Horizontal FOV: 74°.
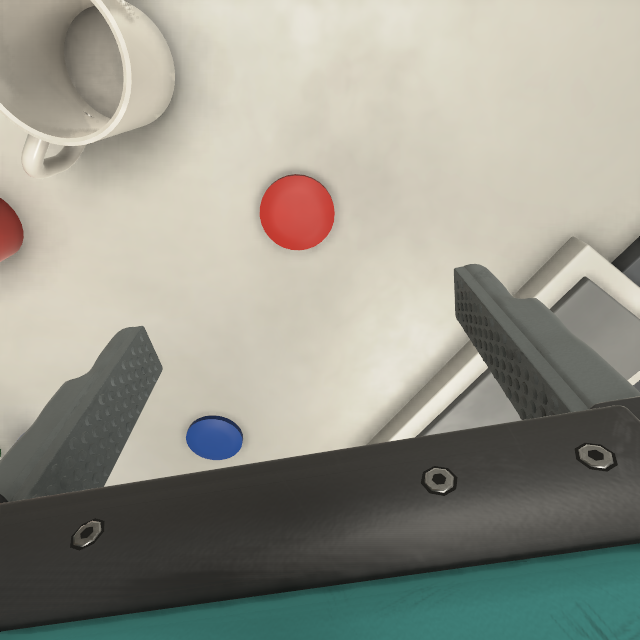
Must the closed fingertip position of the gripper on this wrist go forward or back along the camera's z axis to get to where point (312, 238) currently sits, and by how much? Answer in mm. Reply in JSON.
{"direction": "forward", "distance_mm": 202}

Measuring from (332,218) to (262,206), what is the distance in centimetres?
5.8

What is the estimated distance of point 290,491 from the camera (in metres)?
0.060

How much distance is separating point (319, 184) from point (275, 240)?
0.194ft

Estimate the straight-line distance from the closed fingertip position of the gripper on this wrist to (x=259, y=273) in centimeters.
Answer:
23.4

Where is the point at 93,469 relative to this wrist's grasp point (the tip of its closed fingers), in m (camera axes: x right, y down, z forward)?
(-0.052, 0.039, -0.042)

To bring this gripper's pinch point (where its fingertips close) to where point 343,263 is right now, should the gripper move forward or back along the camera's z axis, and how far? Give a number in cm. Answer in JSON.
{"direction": "forward", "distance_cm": 22.3}

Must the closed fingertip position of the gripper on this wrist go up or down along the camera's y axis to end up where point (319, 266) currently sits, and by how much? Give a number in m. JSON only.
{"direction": "up", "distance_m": 0.048}

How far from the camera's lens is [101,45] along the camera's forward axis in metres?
0.287

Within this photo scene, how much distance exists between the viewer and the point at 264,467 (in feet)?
0.213

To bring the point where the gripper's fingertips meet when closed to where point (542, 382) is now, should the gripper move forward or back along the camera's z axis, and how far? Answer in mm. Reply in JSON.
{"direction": "back", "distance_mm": 62}

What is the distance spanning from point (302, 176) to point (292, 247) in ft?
0.193

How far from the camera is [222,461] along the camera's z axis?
492 mm

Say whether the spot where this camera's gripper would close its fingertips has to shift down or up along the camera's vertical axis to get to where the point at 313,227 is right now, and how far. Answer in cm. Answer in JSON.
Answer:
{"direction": "up", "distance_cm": 7.7}

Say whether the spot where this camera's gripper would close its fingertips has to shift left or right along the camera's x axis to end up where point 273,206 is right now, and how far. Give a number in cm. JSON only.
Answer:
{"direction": "left", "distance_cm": 3.0}

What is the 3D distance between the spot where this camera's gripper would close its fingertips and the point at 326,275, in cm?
23.2

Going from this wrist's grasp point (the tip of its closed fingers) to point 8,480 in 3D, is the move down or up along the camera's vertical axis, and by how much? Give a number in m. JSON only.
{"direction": "down", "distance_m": 0.035}

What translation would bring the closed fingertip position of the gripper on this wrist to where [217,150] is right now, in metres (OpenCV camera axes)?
(-0.073, -0.132, 0.175)

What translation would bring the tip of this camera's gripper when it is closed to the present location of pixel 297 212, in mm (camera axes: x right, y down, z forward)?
(-11, -88, 190)

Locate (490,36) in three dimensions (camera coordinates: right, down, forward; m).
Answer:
(0.120, -0.199, 0.296)
